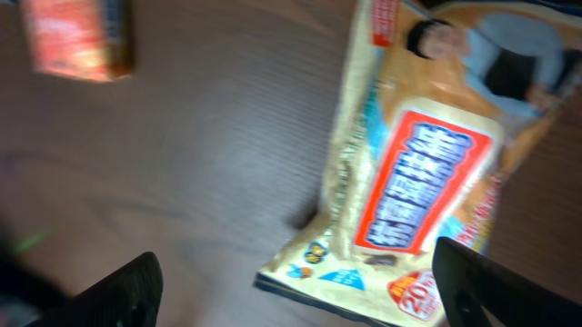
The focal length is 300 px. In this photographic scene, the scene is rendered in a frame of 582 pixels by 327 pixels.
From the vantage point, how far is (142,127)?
24.0cm

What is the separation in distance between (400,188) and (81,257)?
0.349 metres

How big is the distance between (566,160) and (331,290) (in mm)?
165

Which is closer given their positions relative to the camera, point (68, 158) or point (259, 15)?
point (259, 15)

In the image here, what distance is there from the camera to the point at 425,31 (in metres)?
0.131

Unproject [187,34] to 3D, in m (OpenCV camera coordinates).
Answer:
(-0.069, -0.088, 0.202)

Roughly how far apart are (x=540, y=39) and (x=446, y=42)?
41mm

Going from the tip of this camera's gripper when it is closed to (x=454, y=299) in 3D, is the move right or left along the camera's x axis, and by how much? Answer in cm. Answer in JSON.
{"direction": "right", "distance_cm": 4.8}

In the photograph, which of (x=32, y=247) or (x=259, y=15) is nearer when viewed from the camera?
(x=259, y=15)

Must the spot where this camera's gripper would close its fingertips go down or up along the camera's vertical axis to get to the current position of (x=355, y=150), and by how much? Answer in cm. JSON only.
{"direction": "up", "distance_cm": 4.1}

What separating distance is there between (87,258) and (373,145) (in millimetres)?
336

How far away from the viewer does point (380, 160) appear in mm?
160

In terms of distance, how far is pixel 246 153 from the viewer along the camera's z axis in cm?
22.5

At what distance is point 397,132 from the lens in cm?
15.2

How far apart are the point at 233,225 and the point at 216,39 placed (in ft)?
0.488

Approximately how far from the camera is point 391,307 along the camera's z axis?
200 millimetres

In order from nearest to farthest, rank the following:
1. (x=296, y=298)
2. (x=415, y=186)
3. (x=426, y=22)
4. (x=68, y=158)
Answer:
(x=426, y=22), (x=415, y=186), (x=296, y=298), (x=68, y=158)

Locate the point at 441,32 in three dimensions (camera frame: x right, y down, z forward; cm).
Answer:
(6.7, -5.7, 12.9)

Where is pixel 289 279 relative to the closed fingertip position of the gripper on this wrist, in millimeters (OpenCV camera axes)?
(1, 48, 114)

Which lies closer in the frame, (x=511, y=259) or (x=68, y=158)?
(x=511, y=259)

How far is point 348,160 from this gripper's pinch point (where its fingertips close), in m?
0.091

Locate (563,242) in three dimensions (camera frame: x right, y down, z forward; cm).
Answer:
(17.9, 5.2, 19.0)

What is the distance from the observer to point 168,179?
0.831 ft

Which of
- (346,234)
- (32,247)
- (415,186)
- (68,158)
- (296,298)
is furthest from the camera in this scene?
(32,247)

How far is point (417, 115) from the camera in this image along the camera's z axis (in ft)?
0.477

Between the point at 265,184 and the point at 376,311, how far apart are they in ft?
0.393

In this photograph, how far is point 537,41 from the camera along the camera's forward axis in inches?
5.07
